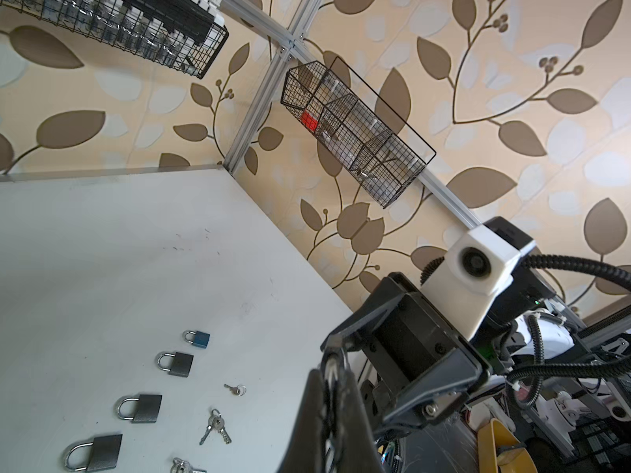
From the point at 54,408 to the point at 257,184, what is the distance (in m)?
0.708

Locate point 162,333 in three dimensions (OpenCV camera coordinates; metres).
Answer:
(-0.257, 0.154, 0.467)

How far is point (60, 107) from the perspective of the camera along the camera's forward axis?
50.0cm

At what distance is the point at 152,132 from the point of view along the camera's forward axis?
0.663m

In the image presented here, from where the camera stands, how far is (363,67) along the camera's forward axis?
0.687 meters

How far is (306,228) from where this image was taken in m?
0.889

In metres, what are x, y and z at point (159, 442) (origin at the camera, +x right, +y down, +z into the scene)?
(-0.211, 0.263, 0.375)

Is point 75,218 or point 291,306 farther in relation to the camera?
point 291,306

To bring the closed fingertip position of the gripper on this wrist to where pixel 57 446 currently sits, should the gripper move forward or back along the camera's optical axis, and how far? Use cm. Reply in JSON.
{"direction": "forward", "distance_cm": 23.4}

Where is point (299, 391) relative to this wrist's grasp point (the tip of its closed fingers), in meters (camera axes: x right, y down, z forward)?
(-0.037, 0.242, 0.440)

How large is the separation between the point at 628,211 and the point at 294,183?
81.9cm

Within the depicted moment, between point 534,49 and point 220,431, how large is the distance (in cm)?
89.4

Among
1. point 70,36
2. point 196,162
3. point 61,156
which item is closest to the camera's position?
point 70,36

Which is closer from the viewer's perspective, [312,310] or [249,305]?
[249,305]

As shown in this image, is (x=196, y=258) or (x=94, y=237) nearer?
(x=94, y=237)

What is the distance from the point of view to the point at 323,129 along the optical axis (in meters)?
0.664

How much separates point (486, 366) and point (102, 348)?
495 mm

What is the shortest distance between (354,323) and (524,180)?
2.076ft

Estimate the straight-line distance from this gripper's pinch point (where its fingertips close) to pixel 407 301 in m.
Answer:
0.135

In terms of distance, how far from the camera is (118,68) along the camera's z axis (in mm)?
520

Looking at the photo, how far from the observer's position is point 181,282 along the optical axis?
547 mm

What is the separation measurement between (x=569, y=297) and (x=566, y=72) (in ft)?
1.533

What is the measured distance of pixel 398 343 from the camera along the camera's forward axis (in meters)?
0.214

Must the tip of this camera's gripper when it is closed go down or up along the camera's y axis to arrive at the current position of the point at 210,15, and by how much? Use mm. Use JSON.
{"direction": "up", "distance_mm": 339}

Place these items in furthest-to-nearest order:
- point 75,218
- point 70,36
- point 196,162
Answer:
point 196,162 → point 75,218 → point 70,36

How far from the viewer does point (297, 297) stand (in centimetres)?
70.5

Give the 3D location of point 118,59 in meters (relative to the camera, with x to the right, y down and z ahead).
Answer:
(-0.358, -0.303, 0.509)
